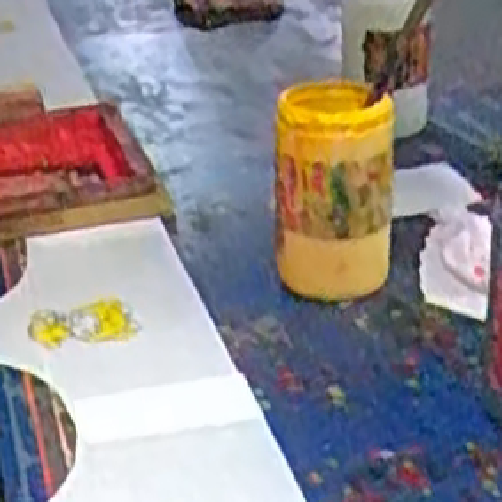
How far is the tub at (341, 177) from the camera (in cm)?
101.6
